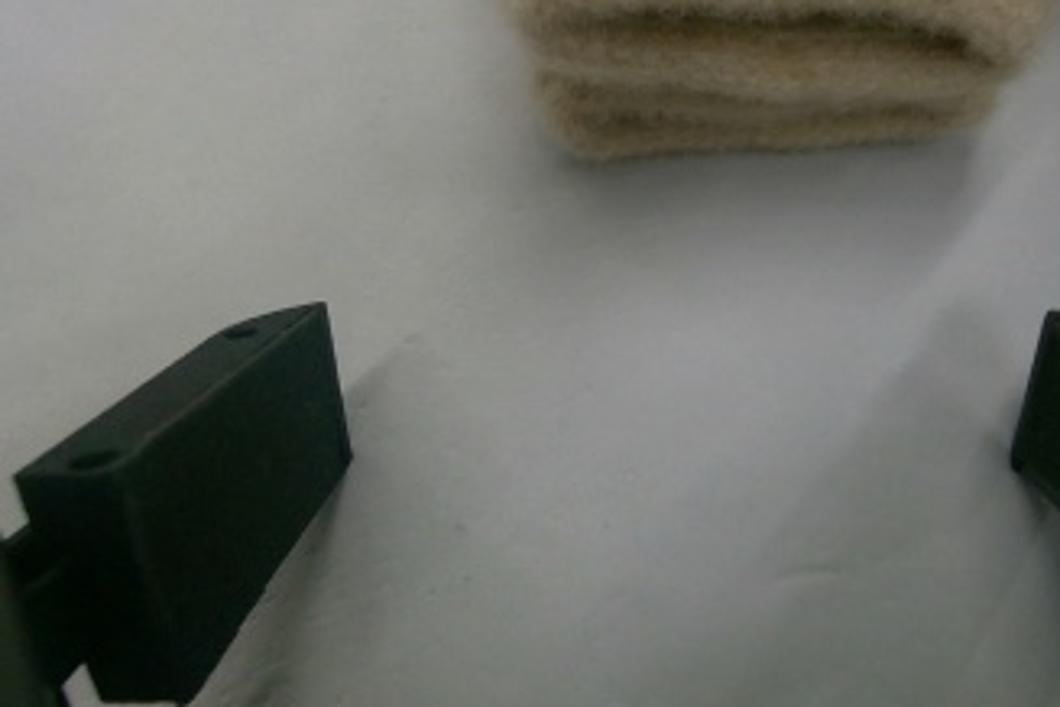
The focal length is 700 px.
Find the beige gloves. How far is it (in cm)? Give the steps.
Location: (776, 53)
Opposite edges: (536, 61), (1019, 61)
Size in pixels = 1019 - 536 = 483 px
Real size ≈ 6.5 cm
Depth = focal length · real size / size in pixels = 700 · 6.5 / 483 = 9.4 cm
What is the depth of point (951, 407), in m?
0.100
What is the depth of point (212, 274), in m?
0.105
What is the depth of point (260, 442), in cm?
7.0
